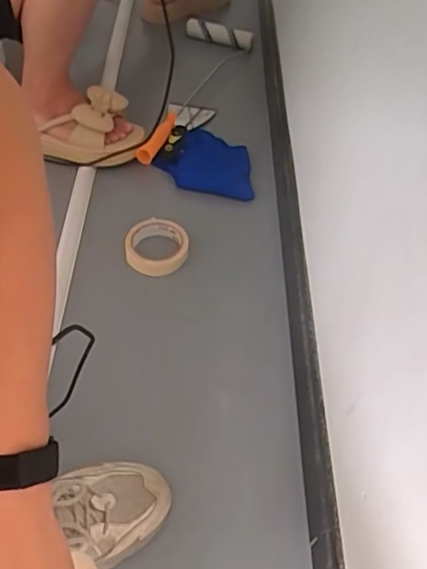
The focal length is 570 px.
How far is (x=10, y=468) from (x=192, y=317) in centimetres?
74.0

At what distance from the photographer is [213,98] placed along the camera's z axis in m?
1.166

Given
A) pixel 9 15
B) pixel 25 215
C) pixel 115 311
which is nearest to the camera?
pixel 25 215

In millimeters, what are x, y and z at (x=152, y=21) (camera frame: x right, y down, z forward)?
(-143, -602, 1348)

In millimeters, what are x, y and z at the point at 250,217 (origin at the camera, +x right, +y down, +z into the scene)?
(62, -113, 994)

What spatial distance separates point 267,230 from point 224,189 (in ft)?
0.347

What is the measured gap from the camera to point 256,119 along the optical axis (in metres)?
1.140

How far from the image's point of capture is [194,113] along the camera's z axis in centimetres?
118.2

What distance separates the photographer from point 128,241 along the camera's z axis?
882mm

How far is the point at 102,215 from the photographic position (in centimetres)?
105.0

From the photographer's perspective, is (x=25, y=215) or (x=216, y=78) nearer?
(x=25, y=215)

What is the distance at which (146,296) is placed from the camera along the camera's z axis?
1125 millimetres

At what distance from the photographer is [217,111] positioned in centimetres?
116.5

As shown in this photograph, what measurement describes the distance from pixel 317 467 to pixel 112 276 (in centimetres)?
61.1

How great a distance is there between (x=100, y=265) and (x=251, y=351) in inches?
13.17

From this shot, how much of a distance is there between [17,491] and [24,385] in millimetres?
63

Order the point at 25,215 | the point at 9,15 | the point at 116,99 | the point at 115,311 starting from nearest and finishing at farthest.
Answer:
the point at 25,215, the point at 9,15, the point at 116,99, the point at 115,311

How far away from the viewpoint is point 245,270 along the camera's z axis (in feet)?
3.333

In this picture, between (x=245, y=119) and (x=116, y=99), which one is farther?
(x=245, y=119)

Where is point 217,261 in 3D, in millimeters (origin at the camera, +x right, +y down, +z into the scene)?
(6, -41, 1027)

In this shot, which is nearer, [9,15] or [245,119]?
[9,15]

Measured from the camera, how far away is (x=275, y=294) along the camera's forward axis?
1.003 meters

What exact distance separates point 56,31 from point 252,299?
0.522 m
